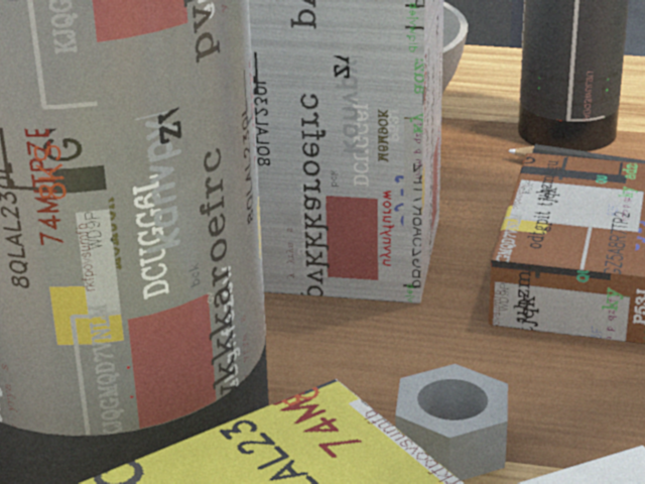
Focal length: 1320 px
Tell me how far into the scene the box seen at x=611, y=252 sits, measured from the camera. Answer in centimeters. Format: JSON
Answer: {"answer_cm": 44.2}
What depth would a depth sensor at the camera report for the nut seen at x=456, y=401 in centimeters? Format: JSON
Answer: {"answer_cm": 40.1}
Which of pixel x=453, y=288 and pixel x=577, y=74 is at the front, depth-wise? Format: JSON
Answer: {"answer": "pixel x=453, y=288"}
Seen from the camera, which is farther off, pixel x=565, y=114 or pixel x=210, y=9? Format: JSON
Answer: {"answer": "pixel x=565, y=114"}
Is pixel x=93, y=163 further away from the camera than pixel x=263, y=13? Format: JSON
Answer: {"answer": false}
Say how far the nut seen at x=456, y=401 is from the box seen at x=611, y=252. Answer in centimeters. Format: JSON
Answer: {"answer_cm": 8.3}
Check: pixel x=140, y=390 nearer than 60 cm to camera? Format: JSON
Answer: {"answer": true}
